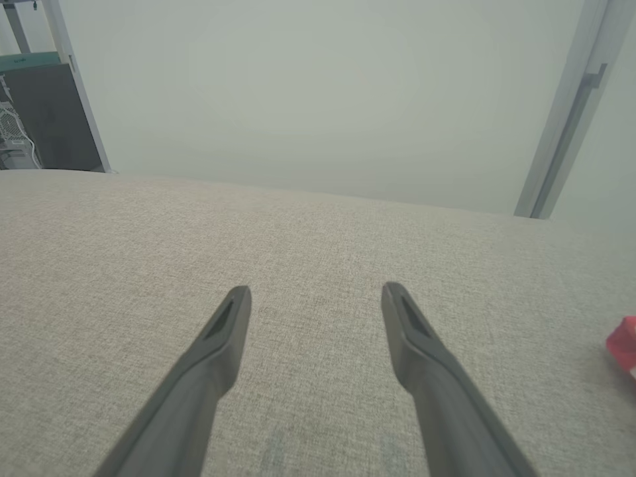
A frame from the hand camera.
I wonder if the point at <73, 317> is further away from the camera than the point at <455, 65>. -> No.
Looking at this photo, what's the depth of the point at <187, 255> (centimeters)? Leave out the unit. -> 25.7
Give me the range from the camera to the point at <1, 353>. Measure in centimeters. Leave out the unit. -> 17.1
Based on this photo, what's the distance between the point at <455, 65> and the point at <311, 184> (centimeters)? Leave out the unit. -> 33.3
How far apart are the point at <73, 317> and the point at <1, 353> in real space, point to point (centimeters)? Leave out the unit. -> 3.9
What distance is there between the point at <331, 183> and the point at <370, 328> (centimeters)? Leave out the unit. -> 54.2
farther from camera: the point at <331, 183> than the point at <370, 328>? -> Yes.
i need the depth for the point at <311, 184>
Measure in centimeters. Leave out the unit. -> 71.7
